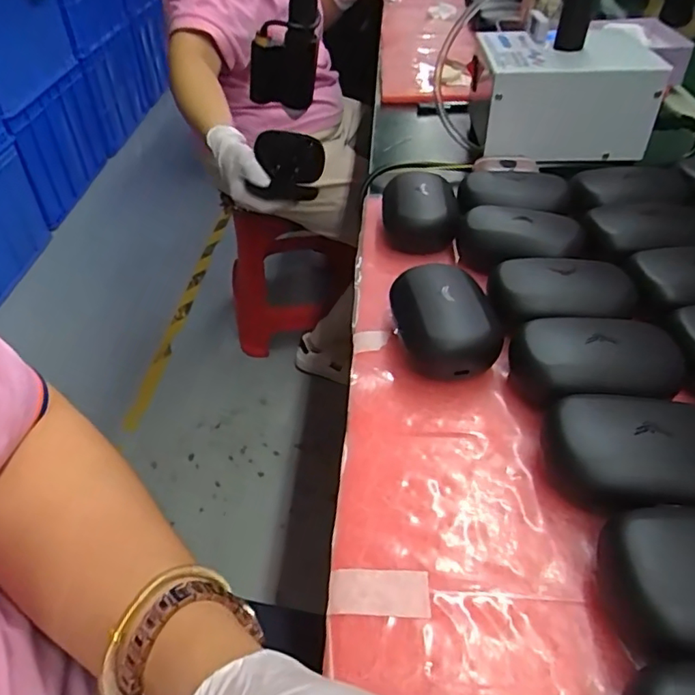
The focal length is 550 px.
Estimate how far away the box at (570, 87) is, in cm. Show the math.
Edge pixels: (471, 95), (665, 91)
Actual size ≈ 18.8 cm
Size in the image = √((665 - 471)² + (95 - 91)²) = 194 px
Depth = focal length · actual size / size in the image = 550 · 18.8 / 194 = 53.3 cm
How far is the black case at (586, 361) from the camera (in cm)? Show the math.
Edge pixels: (509, 371), (684, 359)
Actual size ≈ 9.7 cm
Size in the image = √((684 - 509)² + (371 - 359)²) = 175 px
Depth = focal length · actual size / size in the image = 550 · 9.7 / 175 = 30.5 cm
